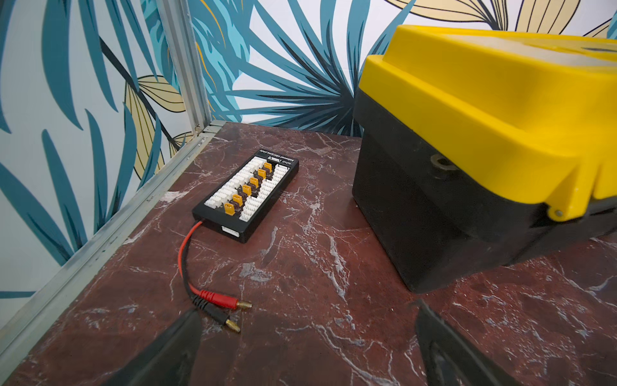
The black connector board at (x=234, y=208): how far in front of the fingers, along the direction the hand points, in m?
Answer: Around 0.150 metres
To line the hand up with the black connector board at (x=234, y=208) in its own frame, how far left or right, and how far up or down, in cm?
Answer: Left: 8.3 centimetres, then down: 3.8 centimetres
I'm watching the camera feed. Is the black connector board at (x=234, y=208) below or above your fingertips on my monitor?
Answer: Above
